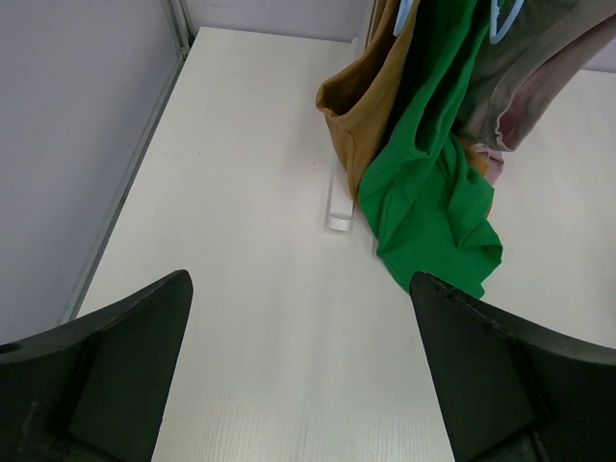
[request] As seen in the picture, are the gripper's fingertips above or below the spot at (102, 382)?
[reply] above
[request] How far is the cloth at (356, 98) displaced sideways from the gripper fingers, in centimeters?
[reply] 5 centimeters right
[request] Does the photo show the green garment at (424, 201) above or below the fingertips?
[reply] above
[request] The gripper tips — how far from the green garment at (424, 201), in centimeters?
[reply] about 35 centimeters
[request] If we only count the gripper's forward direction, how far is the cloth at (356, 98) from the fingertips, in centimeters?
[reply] about 26 centimeters
